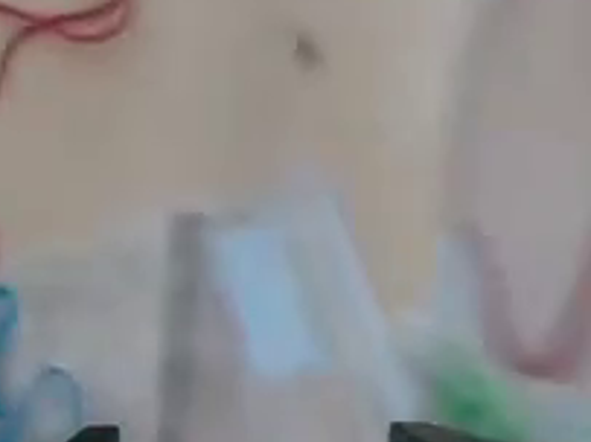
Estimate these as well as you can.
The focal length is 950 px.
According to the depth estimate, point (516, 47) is 33.4 cm from the camera.
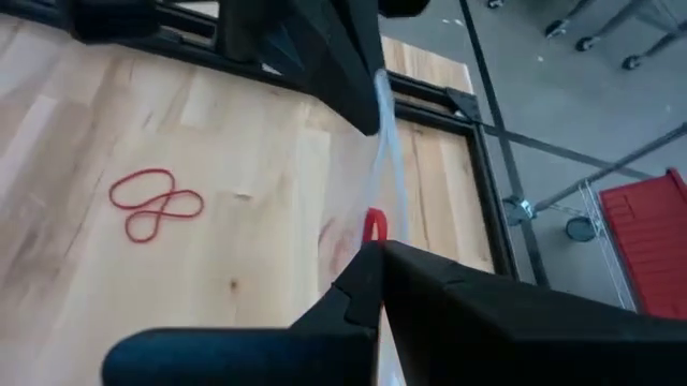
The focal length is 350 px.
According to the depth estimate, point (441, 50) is 205.6 cm from the camera.
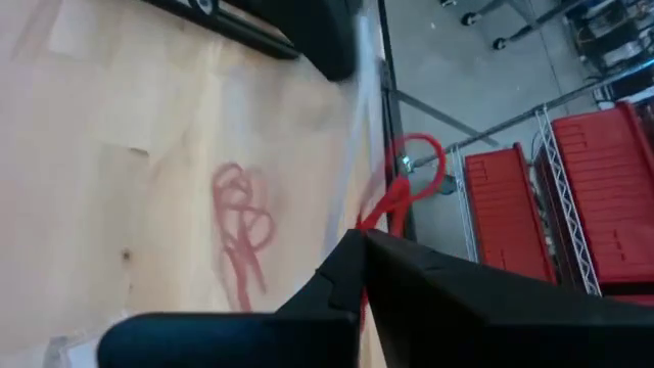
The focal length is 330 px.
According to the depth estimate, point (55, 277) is 24.3 cm from the camera.
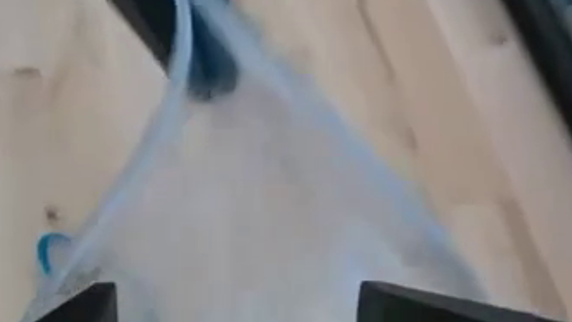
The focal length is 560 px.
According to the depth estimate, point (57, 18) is 34.1 cm from the camera.
